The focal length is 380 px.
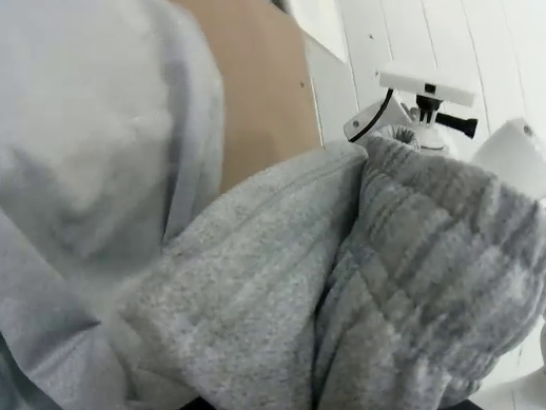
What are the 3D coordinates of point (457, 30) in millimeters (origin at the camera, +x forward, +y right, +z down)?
(1421, 812, -770)

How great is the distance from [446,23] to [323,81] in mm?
629

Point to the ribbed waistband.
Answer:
(408,280)

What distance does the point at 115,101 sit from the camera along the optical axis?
0.268 meters

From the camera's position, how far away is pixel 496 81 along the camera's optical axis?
4.673 ft

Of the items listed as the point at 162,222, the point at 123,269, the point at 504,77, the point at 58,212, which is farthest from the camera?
the point at 504,77

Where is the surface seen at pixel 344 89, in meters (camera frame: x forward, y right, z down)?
(1.628, 0.316, -0.517)

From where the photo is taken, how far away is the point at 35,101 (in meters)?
0.200

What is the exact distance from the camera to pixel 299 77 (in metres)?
0.703

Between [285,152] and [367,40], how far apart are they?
1225mm

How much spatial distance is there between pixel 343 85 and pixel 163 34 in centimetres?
141.4

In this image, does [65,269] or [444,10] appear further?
[444,10]

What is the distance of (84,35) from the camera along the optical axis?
238mm

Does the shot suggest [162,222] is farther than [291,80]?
No

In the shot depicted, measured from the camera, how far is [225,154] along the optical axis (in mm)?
415

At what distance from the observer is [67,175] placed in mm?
223

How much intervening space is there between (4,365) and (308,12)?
93.1 cm

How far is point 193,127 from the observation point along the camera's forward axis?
1.169 ft
